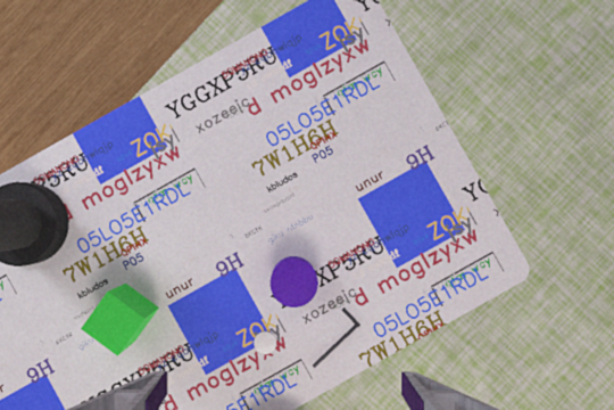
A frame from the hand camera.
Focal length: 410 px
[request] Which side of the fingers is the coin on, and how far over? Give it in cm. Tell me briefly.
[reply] 2.1 cm left.
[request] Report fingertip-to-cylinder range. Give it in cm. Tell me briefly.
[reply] Distance is 28.7 cm.
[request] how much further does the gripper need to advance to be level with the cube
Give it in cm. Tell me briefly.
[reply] Around 27.1 cm forward.
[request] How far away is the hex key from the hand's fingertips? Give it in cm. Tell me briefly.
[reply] About 32.8 cm straight-line.
